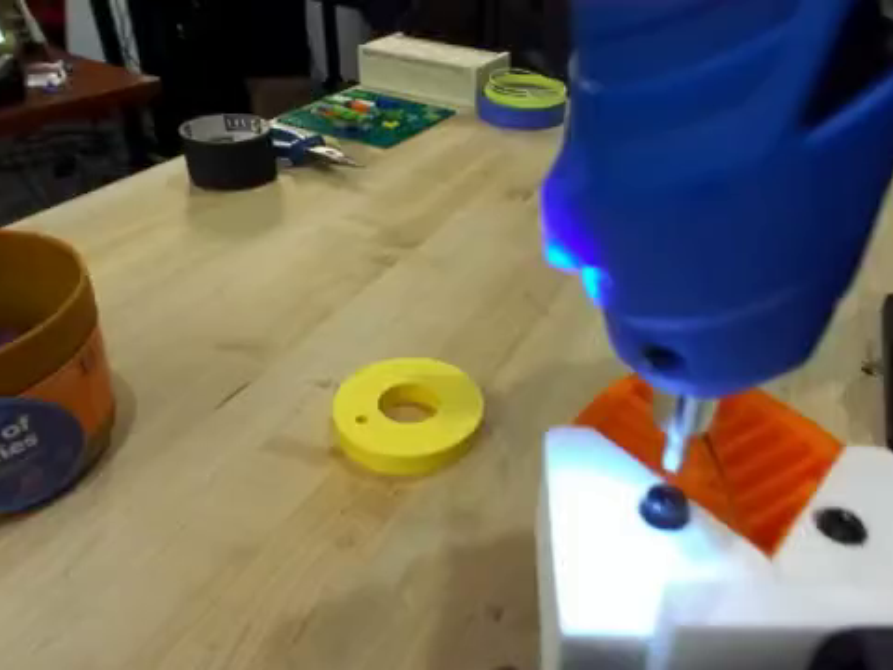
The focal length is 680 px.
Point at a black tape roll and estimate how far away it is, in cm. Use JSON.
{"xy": [229, 151], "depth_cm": 64.7}
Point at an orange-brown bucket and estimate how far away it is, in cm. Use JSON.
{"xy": [0, 380], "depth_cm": 29.3}
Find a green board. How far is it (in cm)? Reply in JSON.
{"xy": [367, 118], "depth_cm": 85.1}
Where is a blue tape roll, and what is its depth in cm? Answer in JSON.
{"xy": [521, 116], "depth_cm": 85.7}
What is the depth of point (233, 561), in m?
0.326
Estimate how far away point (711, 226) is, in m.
0.087
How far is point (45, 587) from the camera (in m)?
0.309
